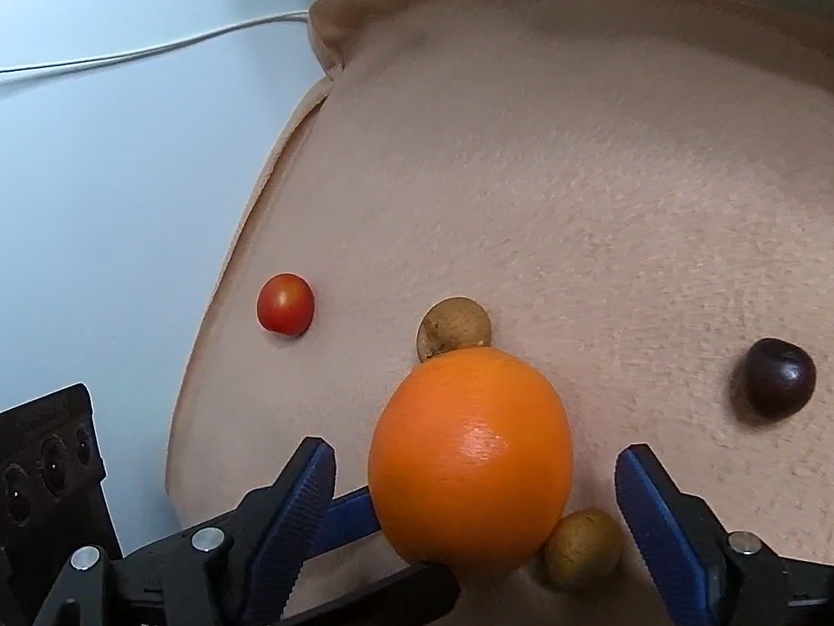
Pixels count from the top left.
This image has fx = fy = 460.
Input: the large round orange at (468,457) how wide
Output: 2.3 inches
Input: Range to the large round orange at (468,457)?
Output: 4.5 inches
